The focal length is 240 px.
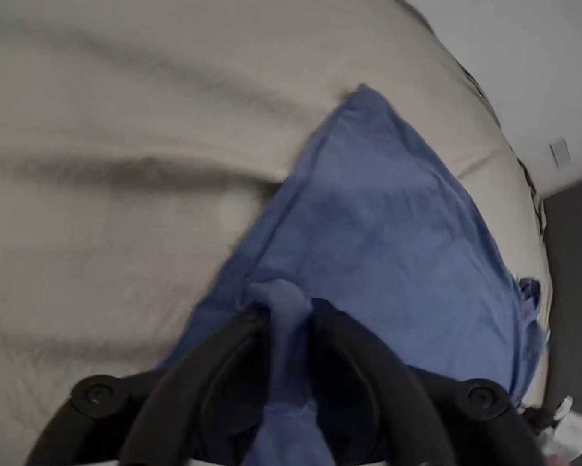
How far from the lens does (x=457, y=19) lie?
52.2cm

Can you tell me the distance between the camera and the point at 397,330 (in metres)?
0.154

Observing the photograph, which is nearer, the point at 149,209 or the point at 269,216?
the point at 149,209

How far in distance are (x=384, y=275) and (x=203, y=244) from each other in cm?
11.7

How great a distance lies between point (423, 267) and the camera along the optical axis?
175 mm

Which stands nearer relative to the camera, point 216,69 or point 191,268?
point 191,268

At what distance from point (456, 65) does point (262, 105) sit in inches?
36.67

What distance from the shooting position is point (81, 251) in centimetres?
7.3

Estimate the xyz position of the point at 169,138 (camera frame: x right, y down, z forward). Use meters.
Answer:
(-0.057, -0.042, 0.098)

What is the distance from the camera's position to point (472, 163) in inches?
11.94

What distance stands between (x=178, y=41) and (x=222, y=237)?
12.6 centimetres

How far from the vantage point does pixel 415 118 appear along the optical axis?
228 millimetres

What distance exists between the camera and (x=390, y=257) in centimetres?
16.1

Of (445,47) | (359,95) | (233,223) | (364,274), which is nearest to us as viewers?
(233,223)

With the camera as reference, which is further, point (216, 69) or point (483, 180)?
point (483, 180)

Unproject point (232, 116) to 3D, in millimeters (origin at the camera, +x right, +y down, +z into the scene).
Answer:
(-31, -61, 117)

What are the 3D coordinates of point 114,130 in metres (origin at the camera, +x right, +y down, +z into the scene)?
(-0.081, -0.043, 0.085)

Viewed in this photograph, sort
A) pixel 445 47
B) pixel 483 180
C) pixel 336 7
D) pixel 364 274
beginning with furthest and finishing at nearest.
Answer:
pixel 445 47 → pixel 483 180 → pixel 336 7 → pixel 364 274

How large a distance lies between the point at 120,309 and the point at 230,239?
56mm

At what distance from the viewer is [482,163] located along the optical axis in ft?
1.115

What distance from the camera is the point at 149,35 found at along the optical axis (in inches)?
3.88

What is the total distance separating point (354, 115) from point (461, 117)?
13.64 inches
